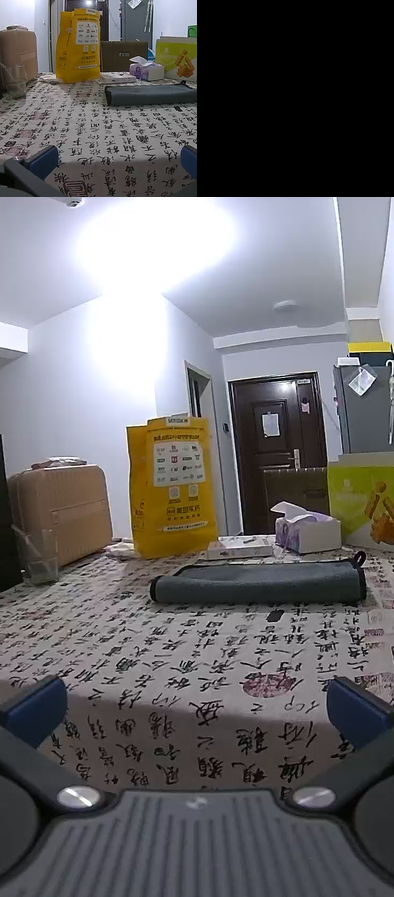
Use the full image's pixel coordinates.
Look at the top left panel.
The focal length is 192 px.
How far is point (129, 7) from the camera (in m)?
3.19
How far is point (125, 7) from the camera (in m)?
3.19
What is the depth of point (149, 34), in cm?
334.8
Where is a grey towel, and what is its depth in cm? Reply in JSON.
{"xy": [156, 96], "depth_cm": 51.6}
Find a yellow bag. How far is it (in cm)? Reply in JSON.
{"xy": [78, 47], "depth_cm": 73.8}
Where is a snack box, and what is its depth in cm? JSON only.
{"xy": [177, 58], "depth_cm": 82.8}
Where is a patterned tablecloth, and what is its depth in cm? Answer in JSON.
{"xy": [121, 134], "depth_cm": 35.7}
